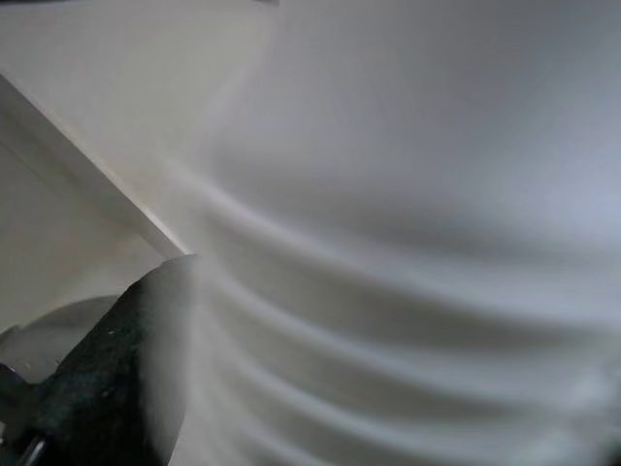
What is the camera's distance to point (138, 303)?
7.4 centimetres

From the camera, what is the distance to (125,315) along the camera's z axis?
7.1 centimetres

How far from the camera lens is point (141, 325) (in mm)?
72
